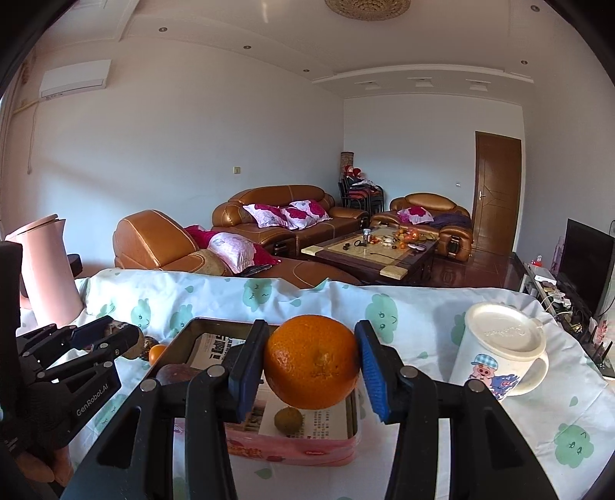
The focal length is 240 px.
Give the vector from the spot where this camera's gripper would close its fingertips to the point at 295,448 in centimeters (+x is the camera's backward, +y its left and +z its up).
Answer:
(-0.5, 1.2, -9.8)

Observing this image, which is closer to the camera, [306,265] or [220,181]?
[306,265]

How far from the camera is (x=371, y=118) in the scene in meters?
3.895

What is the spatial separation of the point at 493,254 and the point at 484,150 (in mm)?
1842

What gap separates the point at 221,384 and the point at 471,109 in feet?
15.776

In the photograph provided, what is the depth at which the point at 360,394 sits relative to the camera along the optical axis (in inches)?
8.84

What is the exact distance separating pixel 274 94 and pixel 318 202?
1.862 metres

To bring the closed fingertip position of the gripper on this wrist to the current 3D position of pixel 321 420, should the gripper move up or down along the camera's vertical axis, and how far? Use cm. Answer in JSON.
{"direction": "down", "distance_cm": 11.3}

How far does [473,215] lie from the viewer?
3.352m

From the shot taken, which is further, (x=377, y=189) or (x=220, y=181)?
(x=377, y=189)

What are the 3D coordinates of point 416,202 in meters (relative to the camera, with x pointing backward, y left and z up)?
(-3.564, -1.758, 1.031)

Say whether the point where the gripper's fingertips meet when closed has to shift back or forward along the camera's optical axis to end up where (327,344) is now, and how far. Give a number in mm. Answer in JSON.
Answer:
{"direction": "back", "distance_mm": 29}

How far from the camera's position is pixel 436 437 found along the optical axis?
0.142 feet

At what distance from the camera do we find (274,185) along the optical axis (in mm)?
3264

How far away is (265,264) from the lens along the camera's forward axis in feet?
5.089

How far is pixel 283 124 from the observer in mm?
3099

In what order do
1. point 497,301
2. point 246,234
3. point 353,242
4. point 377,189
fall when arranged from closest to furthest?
point 497,301 → point 353,242 → point 246,234 → point 377,189

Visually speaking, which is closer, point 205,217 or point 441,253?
point 205,217

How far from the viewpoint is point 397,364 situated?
0.079 m

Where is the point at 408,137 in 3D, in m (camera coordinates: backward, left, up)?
(-3.627, -1.803, 2.343)

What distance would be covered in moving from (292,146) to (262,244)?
2135 millimetres

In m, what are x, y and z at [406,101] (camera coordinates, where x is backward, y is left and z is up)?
(-3.394, -1.808, 3.076)

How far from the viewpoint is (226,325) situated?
280mm

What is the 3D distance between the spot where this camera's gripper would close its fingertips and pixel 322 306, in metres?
0.177

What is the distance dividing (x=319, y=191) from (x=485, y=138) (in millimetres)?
3176

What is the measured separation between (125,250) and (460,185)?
181.31 inches

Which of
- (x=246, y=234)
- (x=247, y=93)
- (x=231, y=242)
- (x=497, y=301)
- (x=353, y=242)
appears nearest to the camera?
(x=497, y=301)
